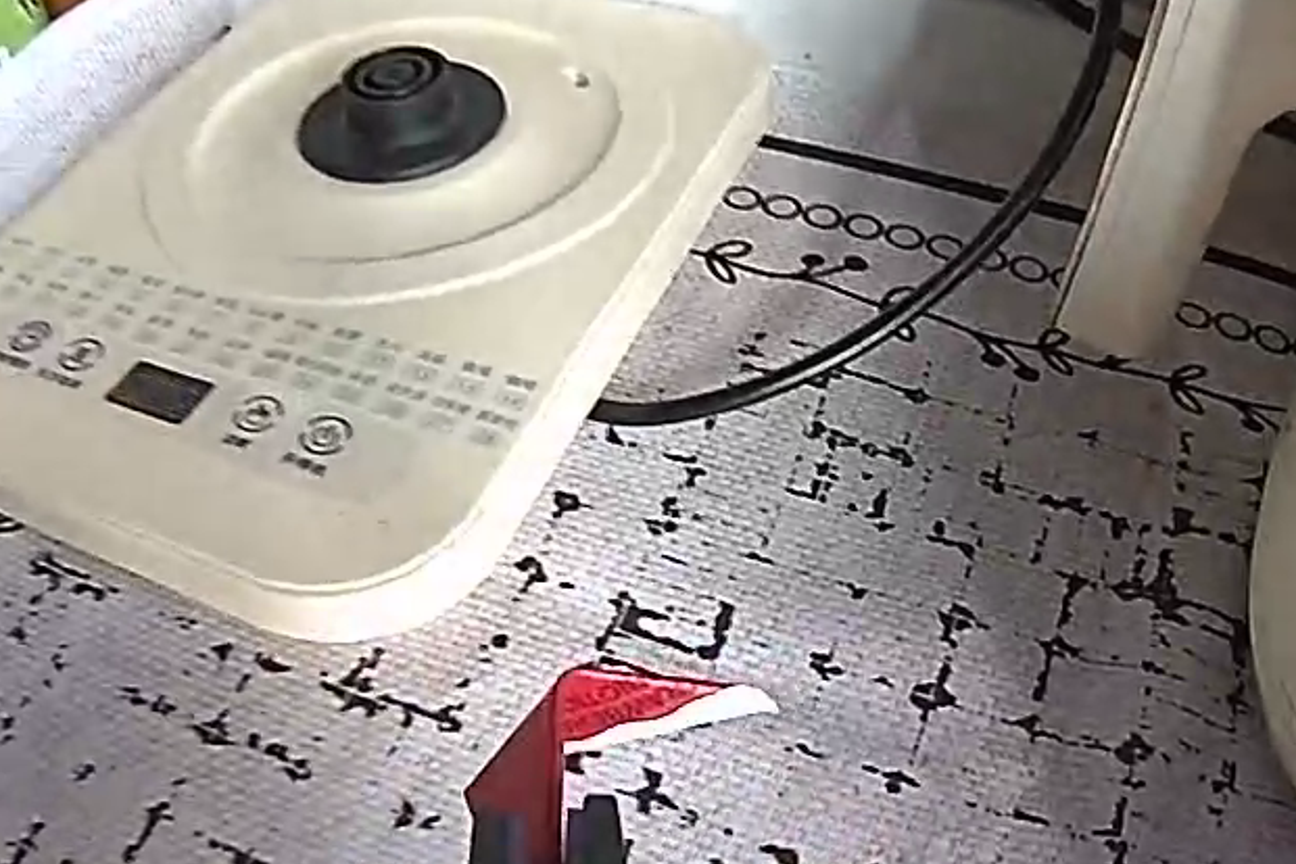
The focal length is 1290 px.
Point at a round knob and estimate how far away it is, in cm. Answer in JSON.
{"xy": [405, 115], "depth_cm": 32.1}
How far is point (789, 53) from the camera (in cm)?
35.7
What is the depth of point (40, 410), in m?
0.281
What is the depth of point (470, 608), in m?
0.270
